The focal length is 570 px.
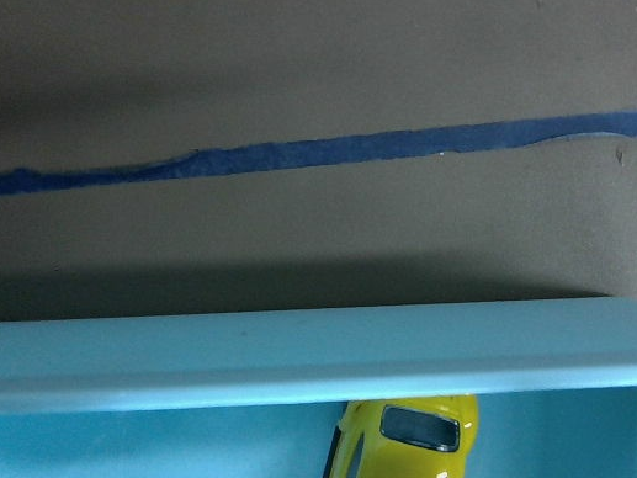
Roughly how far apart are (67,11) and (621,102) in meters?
0.20

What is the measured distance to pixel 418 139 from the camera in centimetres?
20.9

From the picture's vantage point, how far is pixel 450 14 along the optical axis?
0.20 metres

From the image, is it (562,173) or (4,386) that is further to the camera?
(562,173)

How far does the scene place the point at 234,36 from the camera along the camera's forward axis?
0.21 m

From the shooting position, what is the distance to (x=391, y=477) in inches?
6.67

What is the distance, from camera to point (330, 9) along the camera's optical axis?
205 millimetres

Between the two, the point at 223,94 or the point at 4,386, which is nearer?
the point at 4,386

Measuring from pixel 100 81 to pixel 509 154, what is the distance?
0.495 ft

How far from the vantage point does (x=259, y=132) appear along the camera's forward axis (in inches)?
8.26

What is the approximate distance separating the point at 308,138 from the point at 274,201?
2.6cm

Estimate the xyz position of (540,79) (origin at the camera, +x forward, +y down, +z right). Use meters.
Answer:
(0.207, -0.059, 0.081)

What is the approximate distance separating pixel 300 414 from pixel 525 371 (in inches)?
4.84

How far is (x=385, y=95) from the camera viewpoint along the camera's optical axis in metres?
0.21

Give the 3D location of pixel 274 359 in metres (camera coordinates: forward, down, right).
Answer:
(0.132, 0.028, -0.010)

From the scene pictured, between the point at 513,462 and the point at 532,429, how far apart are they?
15 millimetres

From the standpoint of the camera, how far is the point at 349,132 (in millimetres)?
209

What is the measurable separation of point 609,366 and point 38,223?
19.3 cm

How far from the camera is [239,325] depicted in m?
0.18

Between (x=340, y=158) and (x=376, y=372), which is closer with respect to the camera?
(x=376, y=372)

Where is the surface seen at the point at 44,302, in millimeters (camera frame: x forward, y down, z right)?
(217, 24, -101)
